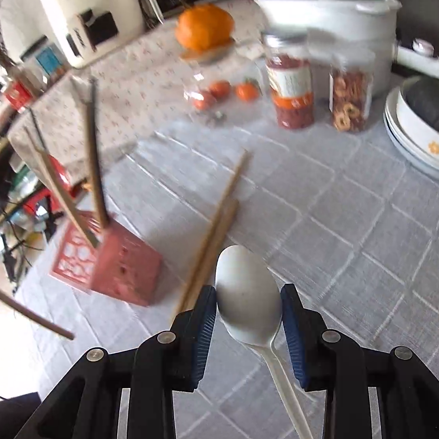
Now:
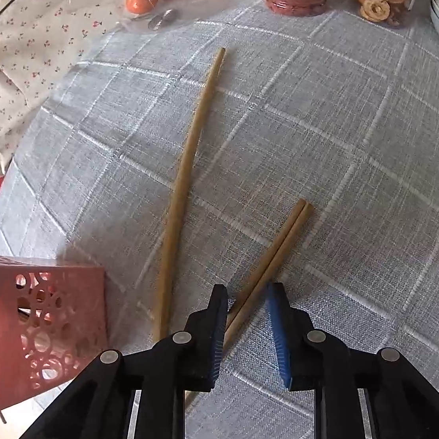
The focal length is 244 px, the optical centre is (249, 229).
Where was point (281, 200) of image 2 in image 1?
[261, 234]
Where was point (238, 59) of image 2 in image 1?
[253, 159]
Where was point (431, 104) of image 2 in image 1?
[361, 184]
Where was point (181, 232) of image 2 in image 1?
[210, 243]
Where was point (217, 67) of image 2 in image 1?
[242, 162]
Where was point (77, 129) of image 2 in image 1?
[156, 179]
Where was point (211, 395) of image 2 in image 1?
hidden
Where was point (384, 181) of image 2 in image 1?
[316, 229]
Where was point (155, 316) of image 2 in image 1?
[187, 282]
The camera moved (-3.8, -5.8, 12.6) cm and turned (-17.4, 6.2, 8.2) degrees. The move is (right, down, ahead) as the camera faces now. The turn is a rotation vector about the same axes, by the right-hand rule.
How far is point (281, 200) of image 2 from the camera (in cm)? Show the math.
Same point in image 1: (261, 234)
Lens distortion: small
Without the rotation = (261, 234) rotated by (17.4, -6.2, -8.2) degrees = (230, 158)
Shift in x = 230 - 281 = -51 px
Pixels from centre = 230 - 249 = -19 px
Depth = (focal length × move right - pixels from centre × move ahead) / shift = (244 × (-3.8) - (-19) × 12.6) / (-51) = (-927.2 - (-239.4)) / (-51) = -687.8 / (-51) = 13.5 cm
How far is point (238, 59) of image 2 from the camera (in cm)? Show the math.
Same point in image 1: (253, 159)
Lens distortion: too large to triangulate
Depth ≈ 14.4 cm
